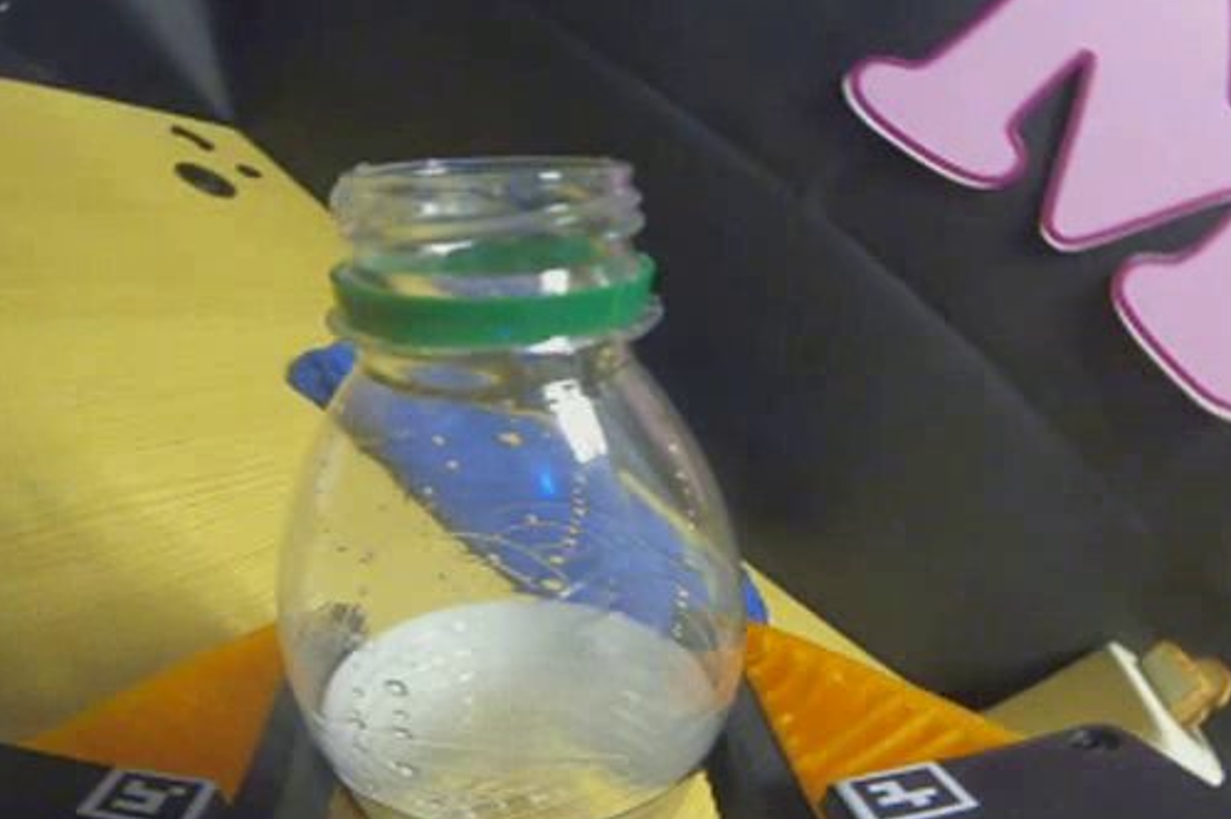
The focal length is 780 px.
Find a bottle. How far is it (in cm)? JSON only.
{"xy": [516, 620], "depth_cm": 9.0}
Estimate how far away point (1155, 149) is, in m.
0.357
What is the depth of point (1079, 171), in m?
0.384
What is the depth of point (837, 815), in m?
0.070
